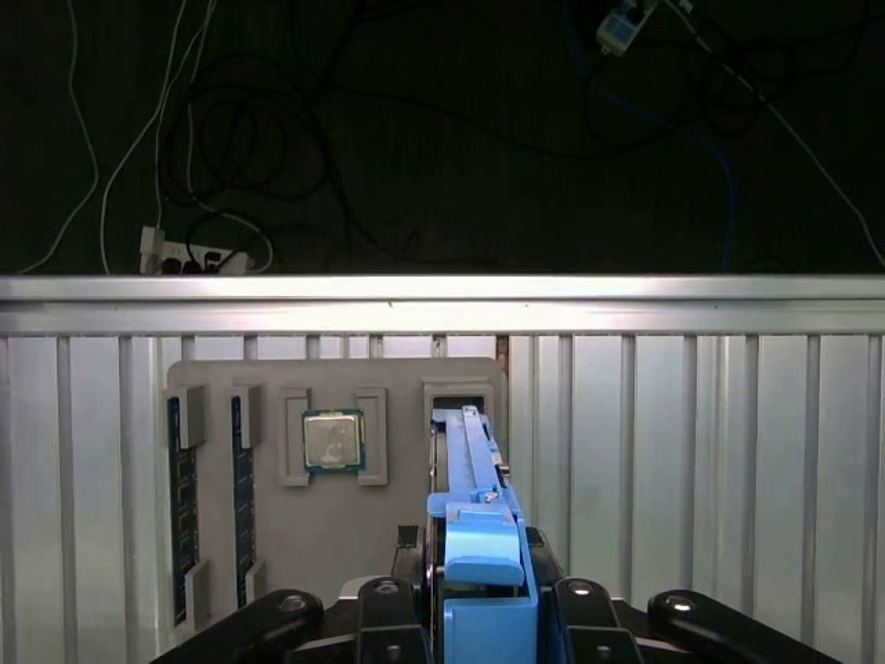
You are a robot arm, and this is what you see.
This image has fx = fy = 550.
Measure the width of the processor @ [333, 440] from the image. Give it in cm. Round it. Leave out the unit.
4
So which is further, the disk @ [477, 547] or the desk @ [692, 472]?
desk
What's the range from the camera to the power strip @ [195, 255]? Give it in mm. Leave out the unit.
1156
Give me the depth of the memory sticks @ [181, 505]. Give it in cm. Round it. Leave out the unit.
32
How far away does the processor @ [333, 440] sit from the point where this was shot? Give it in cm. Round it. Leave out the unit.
33
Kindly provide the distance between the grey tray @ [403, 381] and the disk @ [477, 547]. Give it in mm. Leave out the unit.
219
